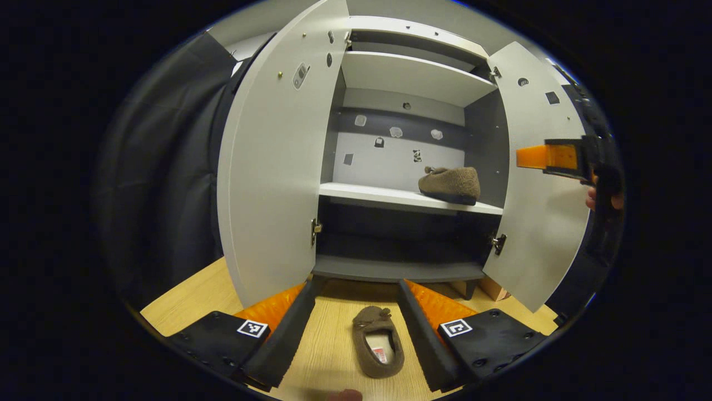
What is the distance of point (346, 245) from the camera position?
513 millimetres

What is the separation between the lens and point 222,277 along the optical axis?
1.260 ft

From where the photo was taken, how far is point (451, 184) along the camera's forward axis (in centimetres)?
31.9

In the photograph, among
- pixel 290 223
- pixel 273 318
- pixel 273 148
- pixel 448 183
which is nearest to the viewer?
pixel 273 318

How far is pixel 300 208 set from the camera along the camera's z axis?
26.6 centimetres

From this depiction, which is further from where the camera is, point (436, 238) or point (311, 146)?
point (436, 238)

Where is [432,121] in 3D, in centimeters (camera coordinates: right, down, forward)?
(29.7, -35.9, 57.5)

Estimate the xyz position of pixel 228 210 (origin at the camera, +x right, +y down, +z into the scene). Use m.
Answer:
(-0.094, 0.006, 0.106)

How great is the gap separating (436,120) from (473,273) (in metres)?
0.615

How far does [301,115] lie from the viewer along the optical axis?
209 mm

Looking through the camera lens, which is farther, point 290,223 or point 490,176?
point 490,176

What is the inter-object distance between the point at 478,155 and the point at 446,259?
1.329 feet

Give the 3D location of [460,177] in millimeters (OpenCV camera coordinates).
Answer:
(205, -58, 301)

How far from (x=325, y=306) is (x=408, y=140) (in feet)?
2.166

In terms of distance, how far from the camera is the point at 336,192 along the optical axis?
1.152 feet

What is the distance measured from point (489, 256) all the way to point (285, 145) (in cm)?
53.7

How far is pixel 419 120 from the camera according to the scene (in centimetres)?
58.0

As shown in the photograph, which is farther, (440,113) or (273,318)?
(440,113)

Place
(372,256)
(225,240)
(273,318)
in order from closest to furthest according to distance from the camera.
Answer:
1. (273,318)
2. (225,240)
3. (372,256)

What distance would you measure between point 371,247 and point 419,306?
423 millimetres

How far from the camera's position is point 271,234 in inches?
7.03

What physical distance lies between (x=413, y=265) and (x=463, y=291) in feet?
0.822

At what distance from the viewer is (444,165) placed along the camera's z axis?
608mm
